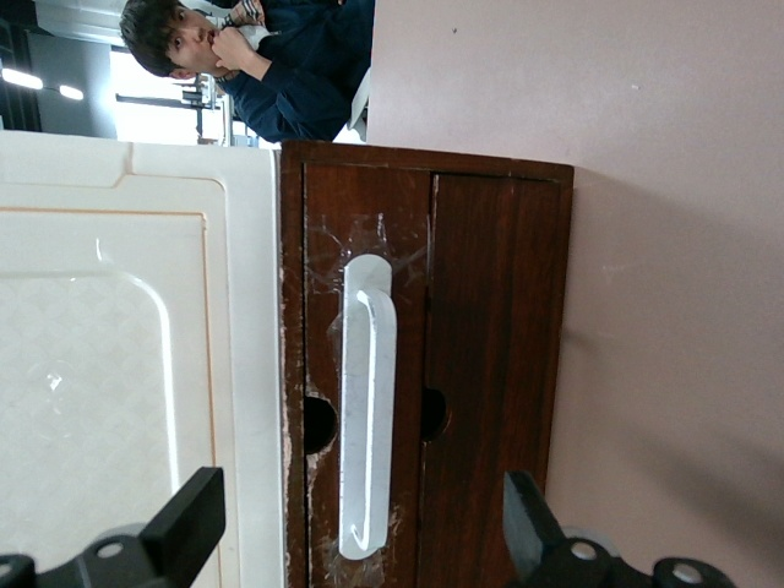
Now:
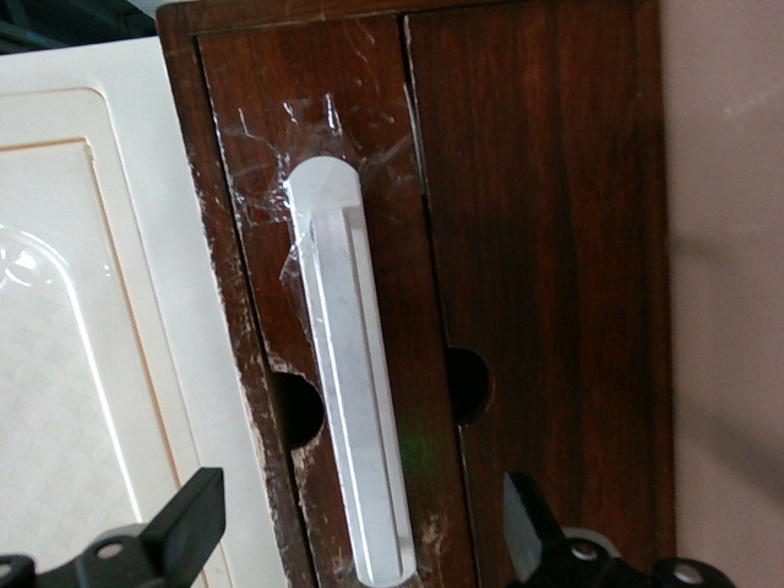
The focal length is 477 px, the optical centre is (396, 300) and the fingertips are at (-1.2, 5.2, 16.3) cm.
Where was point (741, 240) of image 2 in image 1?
[602, 340]
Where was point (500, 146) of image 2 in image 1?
[478, 262]
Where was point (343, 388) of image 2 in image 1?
[375, 413]
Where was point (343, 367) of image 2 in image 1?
[378, 398]
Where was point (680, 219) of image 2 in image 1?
[570, 321]
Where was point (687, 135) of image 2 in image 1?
[580, 273]
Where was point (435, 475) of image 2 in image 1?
[401, 476]
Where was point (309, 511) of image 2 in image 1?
[313, 501]
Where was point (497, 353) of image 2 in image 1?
[456, 394]
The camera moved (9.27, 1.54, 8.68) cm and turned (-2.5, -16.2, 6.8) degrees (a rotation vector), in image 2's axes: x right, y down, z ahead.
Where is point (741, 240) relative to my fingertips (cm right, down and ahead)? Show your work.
In image 1: (602, 340)
Lens distortion: small
With the camera's turn undone = (602, 340) rotated by (2.5, 16.2, -6.8) degrees = (792, 286)
Parallax in x = 792 − 741 = 51 px
Pixels from centre = 792 − 396 = 396 px
Depth = (focal length × move right − pixels from centre × move ahead) ÷ parallax = (477 × 9.27 − 396 × 8.68) ÷ 51 = (4421.79 − 3437.28) ÷ 51 = 984.51 ÷ 51 = 19.3 cm
Right of the camera ≈ 14.2 cm
Down from the camera ≈ -2.5 cm
From the fingertips = (right, down, depth) − fingertips = (14.2, -2.5, 19.3) − (-1.2, 5.2, 16.3) = (15.4, -7.7, 3.0) cm
Between the fingers? no
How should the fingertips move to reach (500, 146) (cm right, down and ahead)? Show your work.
In image 1: (478, 262)
Lens distortion: small
With the camera's turn undone = (478, 262) rotated by (2.5, 16.2, -6.8) degrees = (622, 217)
Parallax in x = 622 − 500 = 122 px
Pixels from centre = 622 − 396 = 226 px
Depth = (focal length × move right − pixels from centre × move ahead) ÷ parallax = (477 × 9.27 − 226 × 8.68) ÷ 122 = (4421.79 − 1961.68) ÷ 122 = 2460.11 ÷ 122 = 20.2 cm
Right of the camera = (x − centre x) × depth ÷ focal length = (500 − 396) × 20.2 ÷ 477 = 4.4 cm
Down from the camera = (y − centre y) × depth ÷ focal length = (146 − 300) × 20.2 ÷ 477 = -6.5 cm
From the fingertips = (right, down, depth) − fingertips = (4.4, -6.5, 20.2) − (-1.2, 5.2, 16.3) = (5.6, -11.7, 3.9) cm
Between the fingers? no
